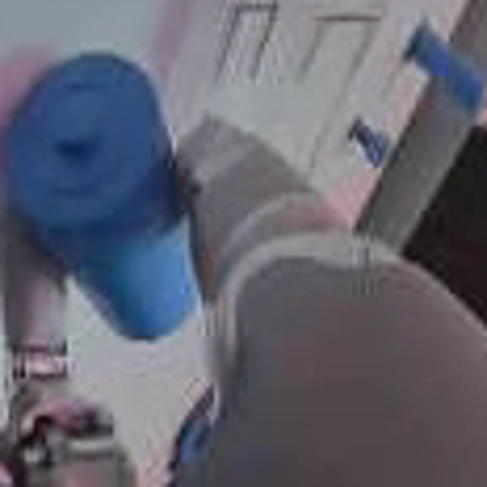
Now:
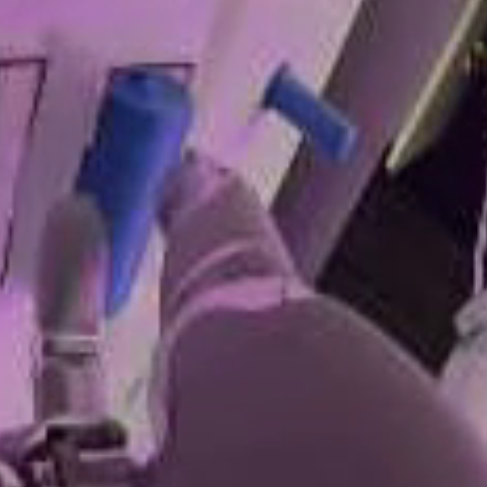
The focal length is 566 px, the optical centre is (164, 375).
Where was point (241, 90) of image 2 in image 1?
[391, 42]
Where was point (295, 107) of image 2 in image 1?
[434, 60]
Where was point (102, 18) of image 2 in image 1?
out of view
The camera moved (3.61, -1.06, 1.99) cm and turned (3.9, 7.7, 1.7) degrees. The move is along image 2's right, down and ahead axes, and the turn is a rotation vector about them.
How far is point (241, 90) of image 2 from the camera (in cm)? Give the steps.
Match in image 1: (391, 42)
Lens distortion: too large to triangulate
Depth: about 23.6 cm
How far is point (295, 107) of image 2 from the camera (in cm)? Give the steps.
Match in image 1: (434, 60)
Lens distortion: too large to triangulate
Depth: about 24.0 cm
